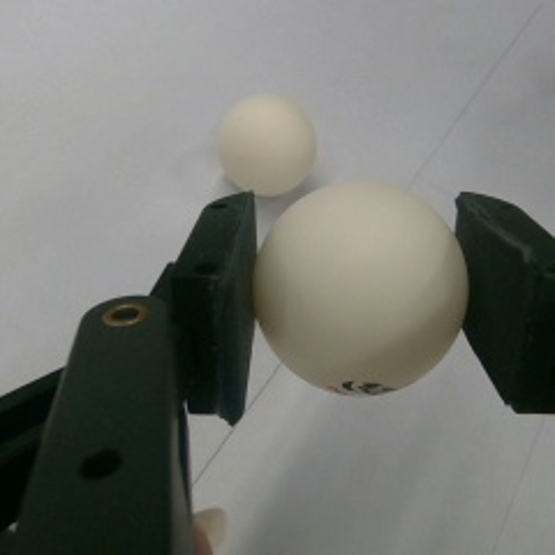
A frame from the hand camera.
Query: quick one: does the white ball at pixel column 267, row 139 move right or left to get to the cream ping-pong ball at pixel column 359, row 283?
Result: right
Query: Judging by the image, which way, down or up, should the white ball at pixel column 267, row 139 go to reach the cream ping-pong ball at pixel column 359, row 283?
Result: down
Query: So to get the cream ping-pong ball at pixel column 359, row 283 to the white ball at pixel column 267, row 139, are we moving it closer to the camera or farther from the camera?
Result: farther
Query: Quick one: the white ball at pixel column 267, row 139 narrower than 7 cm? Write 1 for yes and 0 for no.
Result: 1
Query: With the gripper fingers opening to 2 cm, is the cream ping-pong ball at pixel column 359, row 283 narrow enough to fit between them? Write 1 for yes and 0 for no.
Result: 0
